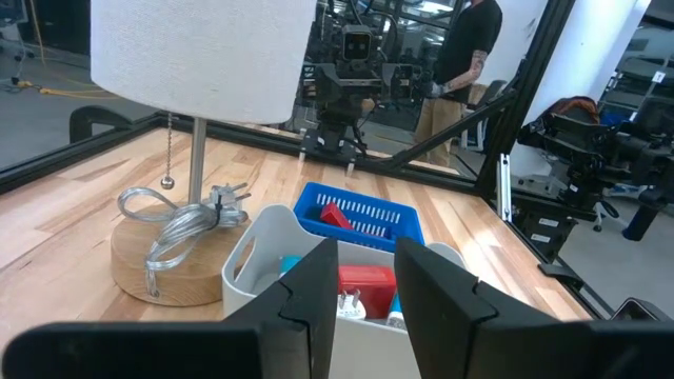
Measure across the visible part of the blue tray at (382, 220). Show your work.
Real span ≈ 15.9 cm
Edge pixels: (296, 203), (422, 235)
Span in pixels = sqrt((422 - 296)^2 + (235 - 203)^2) = 130 px
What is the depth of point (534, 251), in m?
0.58
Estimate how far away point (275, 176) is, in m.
0.63
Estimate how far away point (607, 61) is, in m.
3.46
